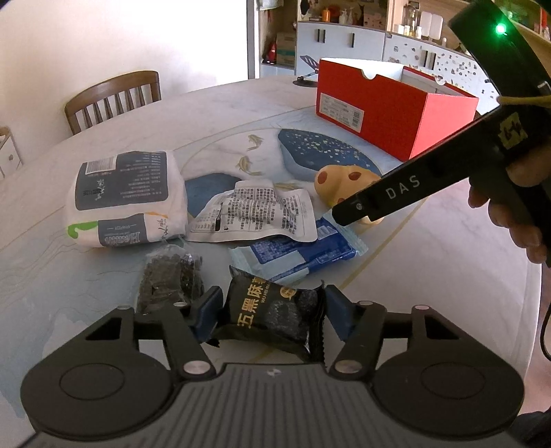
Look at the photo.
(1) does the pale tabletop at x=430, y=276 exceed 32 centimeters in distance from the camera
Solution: no
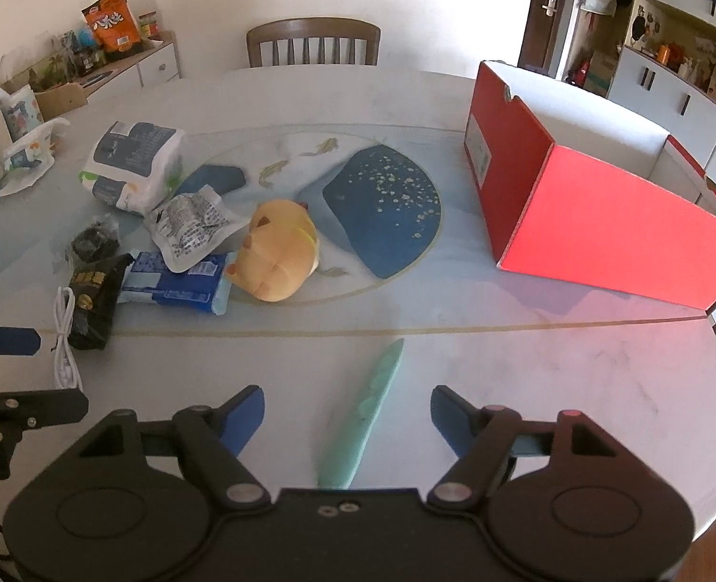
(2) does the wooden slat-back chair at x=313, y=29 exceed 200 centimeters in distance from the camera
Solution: no
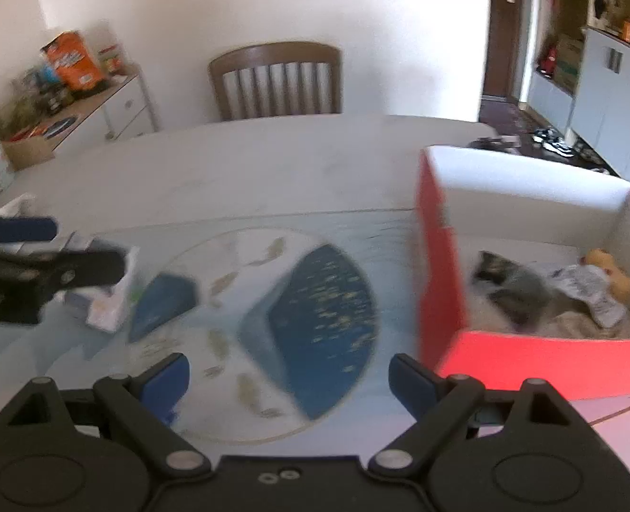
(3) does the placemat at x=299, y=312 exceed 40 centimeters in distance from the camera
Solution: no
